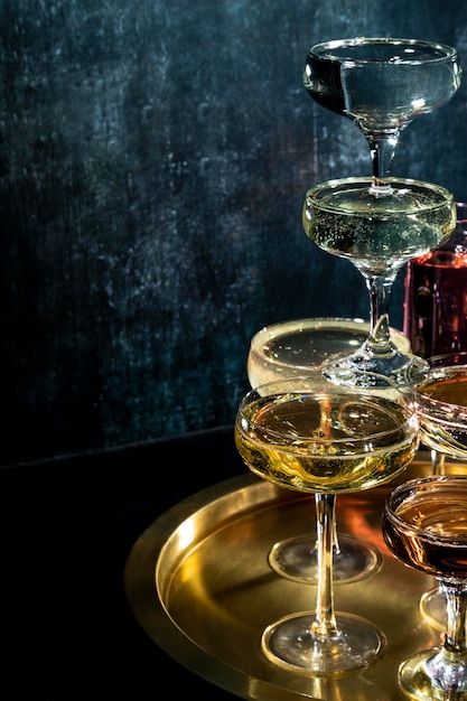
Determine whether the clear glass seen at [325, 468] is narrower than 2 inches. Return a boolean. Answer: false
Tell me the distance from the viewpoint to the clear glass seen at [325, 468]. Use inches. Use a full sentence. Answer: The camera sees the clear glass seen at [325, 468] at a depth of 39.3 inches.
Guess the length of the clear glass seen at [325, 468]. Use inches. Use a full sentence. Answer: Measured end to end, the clear glass seen at [325, 468] is approximately 6.2 inches.
